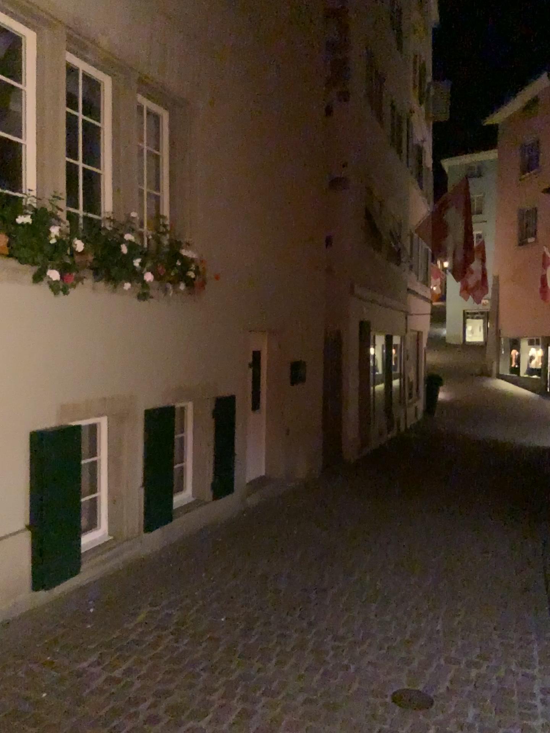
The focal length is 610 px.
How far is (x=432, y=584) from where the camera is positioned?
4496 millimetres

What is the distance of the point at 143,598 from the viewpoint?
410 cm

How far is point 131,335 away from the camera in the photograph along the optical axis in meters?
4.86

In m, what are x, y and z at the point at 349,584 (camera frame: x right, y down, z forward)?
(0.55, 1.64, 4.45)

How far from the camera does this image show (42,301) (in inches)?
156

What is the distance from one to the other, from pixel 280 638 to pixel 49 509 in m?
1.68

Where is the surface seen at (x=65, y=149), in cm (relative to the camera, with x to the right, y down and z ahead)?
(-144, -146, 426)

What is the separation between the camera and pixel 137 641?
3479mm

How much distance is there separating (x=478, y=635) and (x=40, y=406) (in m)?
3.10

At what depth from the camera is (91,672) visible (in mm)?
3115

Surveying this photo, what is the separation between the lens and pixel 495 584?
14.9 feet

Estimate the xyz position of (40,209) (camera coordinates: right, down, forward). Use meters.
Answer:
(-1.43, -0.91, 3.75)

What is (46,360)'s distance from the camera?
403 cm

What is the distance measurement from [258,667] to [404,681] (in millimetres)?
753

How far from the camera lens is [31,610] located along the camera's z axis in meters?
3.82

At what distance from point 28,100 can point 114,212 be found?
3.58 feet
